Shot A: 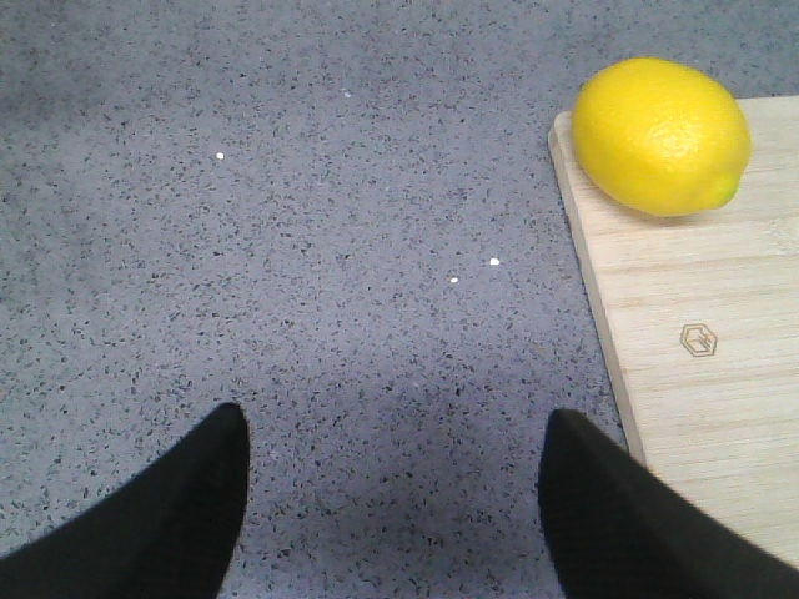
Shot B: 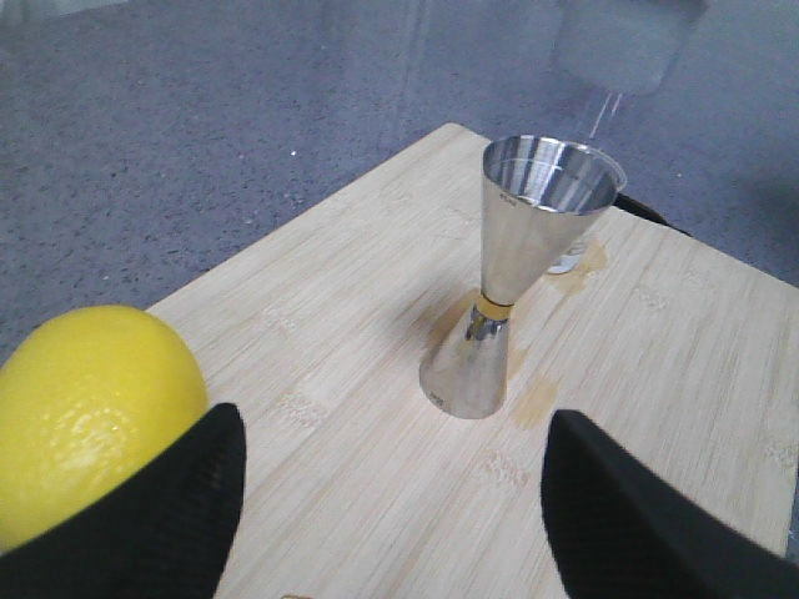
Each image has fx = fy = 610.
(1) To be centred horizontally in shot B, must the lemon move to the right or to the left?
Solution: right
